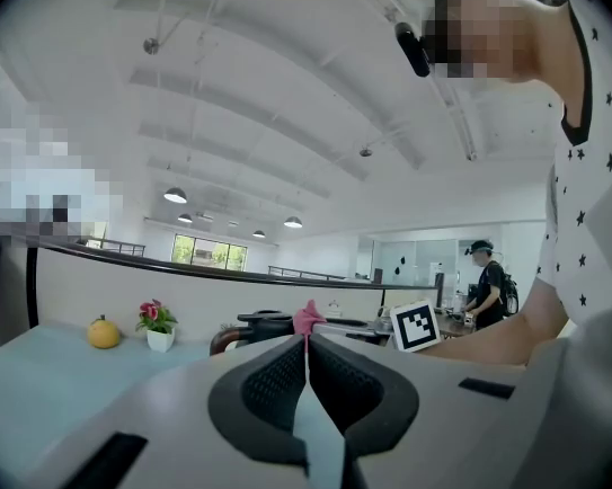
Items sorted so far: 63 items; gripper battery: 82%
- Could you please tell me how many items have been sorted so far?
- So far, 63 items have been sorted.
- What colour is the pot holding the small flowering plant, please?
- White
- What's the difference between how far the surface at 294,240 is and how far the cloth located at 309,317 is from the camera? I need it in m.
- About 5.96 m.
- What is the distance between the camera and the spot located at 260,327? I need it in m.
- About 0.26 m.
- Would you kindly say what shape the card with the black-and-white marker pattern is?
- Roughly square
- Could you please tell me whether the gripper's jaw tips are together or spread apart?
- The tips of the gripper's jaws are together.
